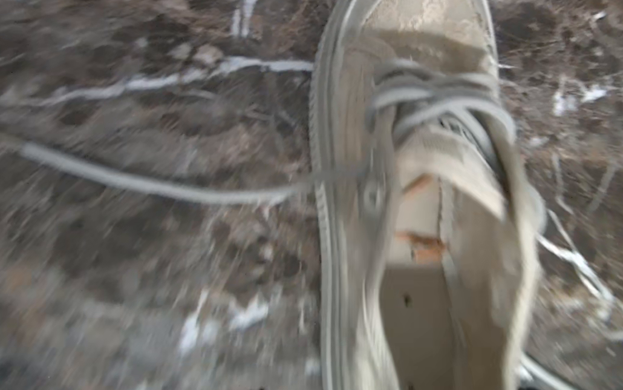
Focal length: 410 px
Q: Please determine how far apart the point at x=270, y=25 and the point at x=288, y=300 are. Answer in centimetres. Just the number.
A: 15
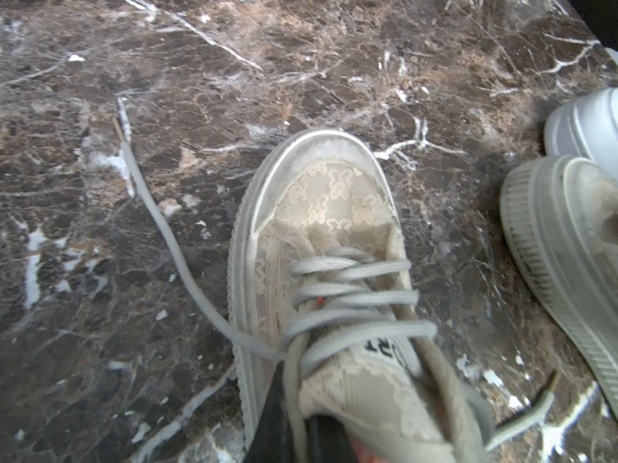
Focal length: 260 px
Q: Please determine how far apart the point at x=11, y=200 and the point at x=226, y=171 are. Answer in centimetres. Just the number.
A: 12
